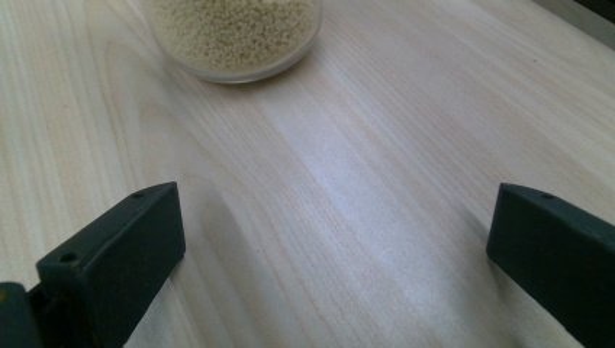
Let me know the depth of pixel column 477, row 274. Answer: 0.108m
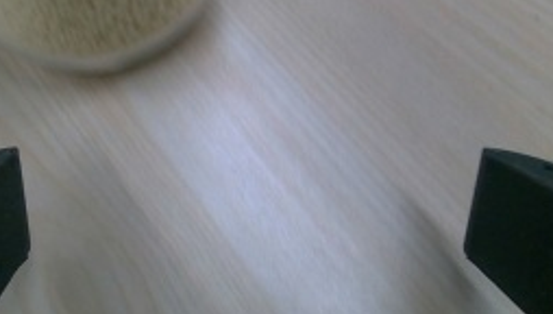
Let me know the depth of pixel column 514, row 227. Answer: 0.087m
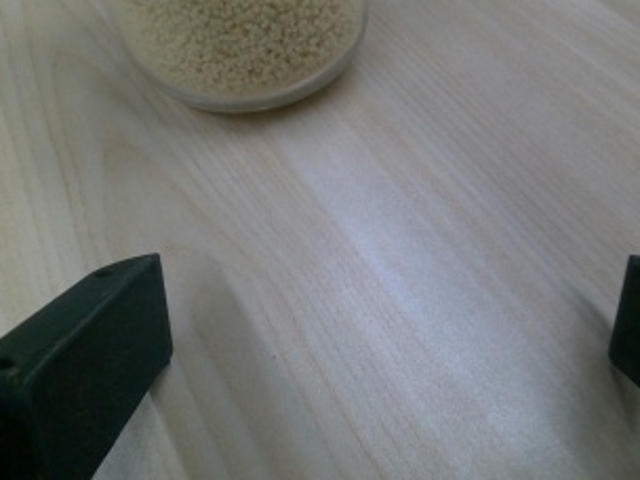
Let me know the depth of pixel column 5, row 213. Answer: 0.134m
